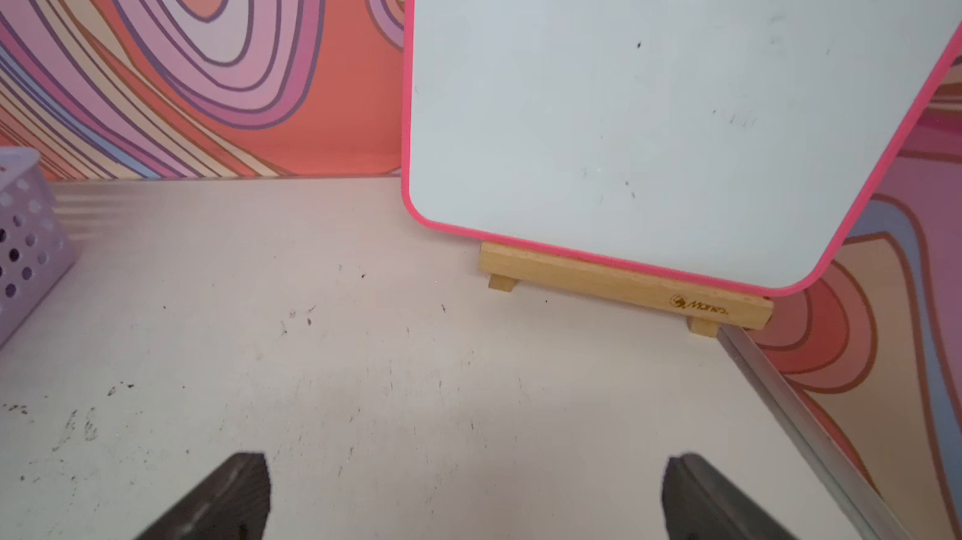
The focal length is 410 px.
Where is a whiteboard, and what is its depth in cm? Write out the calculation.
Pixel: (682, 50)
Opposite edges: (406, 86), (935, 86)
Apparent span = 935 - 406 = 529 px
Actual span ≈ 28.5 cm
Depth = focal length × actual span / apparent span = 410 × 28.5 / 529 = 22.1 cm
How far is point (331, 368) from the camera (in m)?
0.263
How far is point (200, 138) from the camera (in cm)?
42.5
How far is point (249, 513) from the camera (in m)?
0.091
